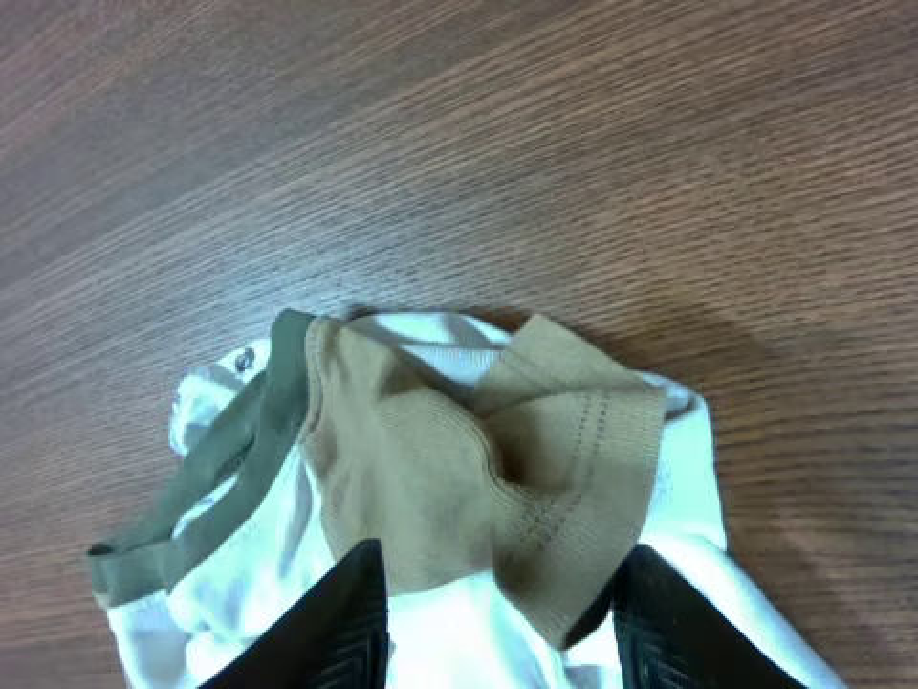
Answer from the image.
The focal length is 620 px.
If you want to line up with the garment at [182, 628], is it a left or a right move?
left

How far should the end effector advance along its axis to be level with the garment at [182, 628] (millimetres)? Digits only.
81

